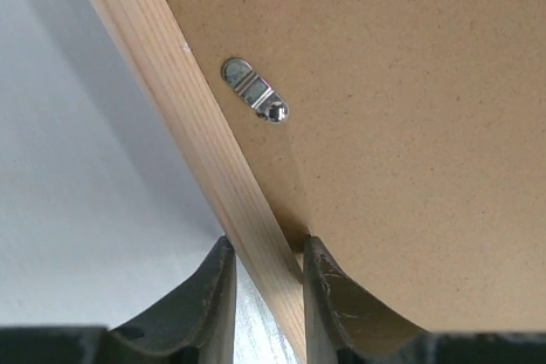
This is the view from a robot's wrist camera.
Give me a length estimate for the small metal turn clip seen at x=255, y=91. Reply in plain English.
Around 0.025 meters, longest side.
